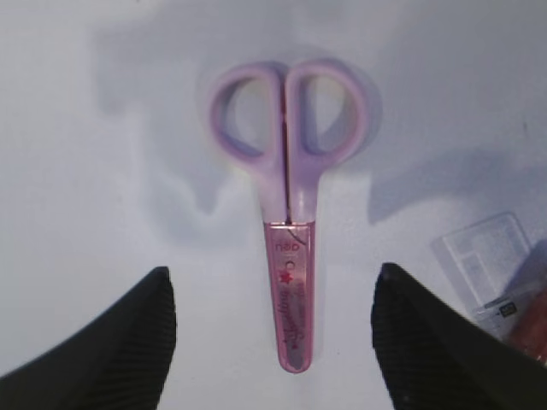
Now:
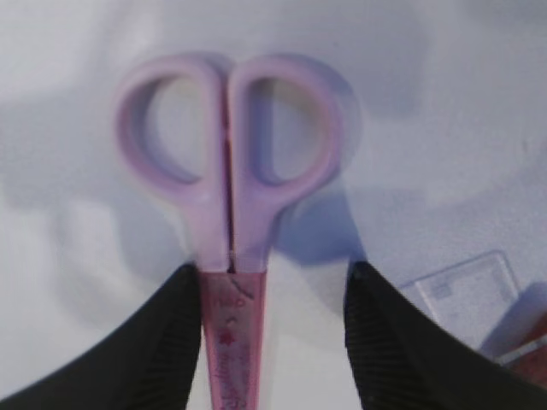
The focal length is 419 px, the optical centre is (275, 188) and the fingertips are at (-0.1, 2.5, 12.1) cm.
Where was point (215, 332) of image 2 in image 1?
[277, 273]
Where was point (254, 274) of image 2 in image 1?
[305, 223]
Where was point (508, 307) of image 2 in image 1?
[522, 261]
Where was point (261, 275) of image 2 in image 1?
[311, 224]
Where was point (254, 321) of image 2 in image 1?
[307, 263]
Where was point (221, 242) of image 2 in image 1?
[280, 198]
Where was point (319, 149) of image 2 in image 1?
[352, 127]
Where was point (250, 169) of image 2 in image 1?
[301, 143]
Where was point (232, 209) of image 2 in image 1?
[288, 174]
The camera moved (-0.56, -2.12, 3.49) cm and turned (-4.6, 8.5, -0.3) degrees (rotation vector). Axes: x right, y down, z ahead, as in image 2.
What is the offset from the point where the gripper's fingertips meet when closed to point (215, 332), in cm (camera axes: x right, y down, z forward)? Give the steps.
In image 1: (277, 273)
Lens distortion: small
Corrected for the turn = (277, 273) rotated by (4.6, -8.5, 0.3) degrees = (214, 239)
Disparity in y = 239 − 332 = -93 px
Pixels from centre = 239 − 188 = 51 px
Depth = (focal length × move down − pixels from centre × move ahead) / disparity = (419 × (-2.12) − 51 × 3.49) / (-93) = (-888.28 − 177.99) / (-93) = -1066.27 / (-93) = 11.5 cm
Right of the camera = (x − centre x) × depth / focal length = (215 − 275) × 11.5 / 419 = -1.6 cm
Down from the camera = (y − centre y) × depth / focal length = (332 − 188) × 11.5 / 419 = 4.0 cm
From the fingertips = (right, down, depth) − fingertips = (-1.6, 4.0, 11.5) − (-0.1, 2.5, 12.1) = (-1.5, 1.5, -0.6) cm
Between the fingers? maybe
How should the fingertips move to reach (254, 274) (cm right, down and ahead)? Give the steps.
In image 1: (305, 223)
Lens distortion: small
Corrected for the turn = (305, 223) rotated by (4.6, -8.5, 0.3) degrees = (243, 189)
Disparity in y = 189 − 274 = -85 px
Pixels from centre = 189 − 188 = 1 px
Depth = (focal length × move down − pixels from centre × move ahead) / disparity = (419 × (-2.12) − 1 × 3.49) / (-85) = (-888.28 − 3.49) / (-85) = -891.77 / (-85) = 10.5 cm
Right of the camera = (x − centre x) × depth / focal length = (254 − 275) × 10.5 / 419 = -0.5 cm
Down from the camera = (y − centre y) × depth / focal length = (274 − 188) × 10.5 / 419 = 2.2 cm
From the fingertips = (right, down, depth) − fingertips = (-0.5, 2.2, 10.5) − (-0.1, 2.5, 12.1) = (-0.4, -0.3, -1.6) cm
Between the fingers? maybe
